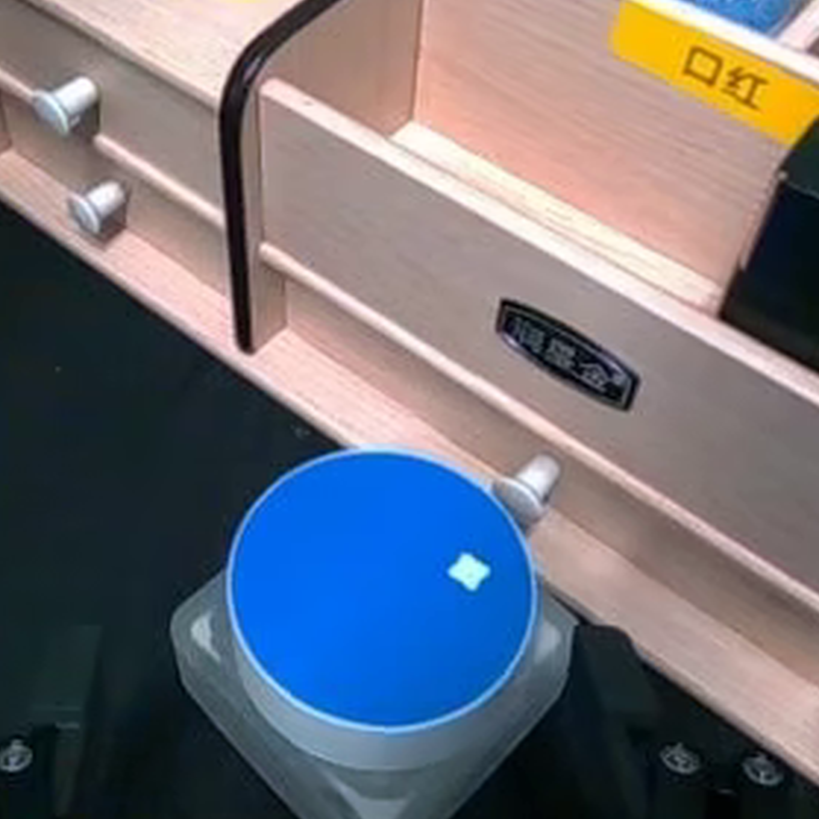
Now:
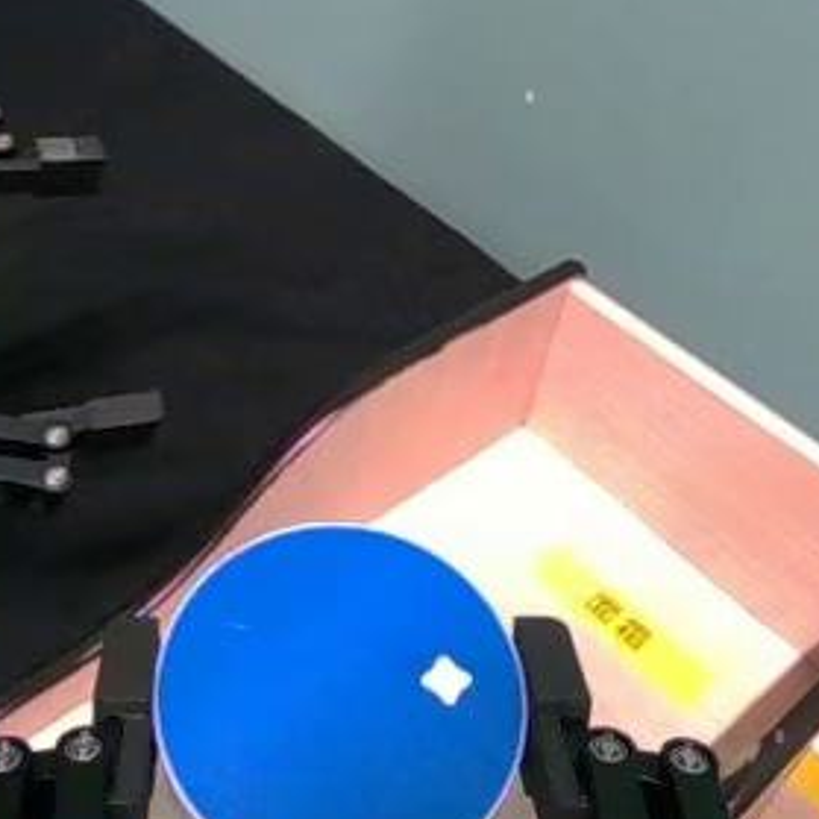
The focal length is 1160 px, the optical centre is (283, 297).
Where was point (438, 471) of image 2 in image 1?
out of view
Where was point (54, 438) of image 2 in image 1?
out of view
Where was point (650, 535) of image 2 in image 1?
out of view
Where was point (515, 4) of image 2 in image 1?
out of view
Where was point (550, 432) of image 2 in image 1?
out of view
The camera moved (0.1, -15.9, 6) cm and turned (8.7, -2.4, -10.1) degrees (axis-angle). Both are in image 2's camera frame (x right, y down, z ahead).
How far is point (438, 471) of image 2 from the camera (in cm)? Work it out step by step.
Same point in image 1: out of view, so can't triangulate
Depth by eye: about 31.0 cm
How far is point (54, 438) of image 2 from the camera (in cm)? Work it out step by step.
Same point in image 1: out of view, so can't triangulate
Depth by eye: about 27.0 cm
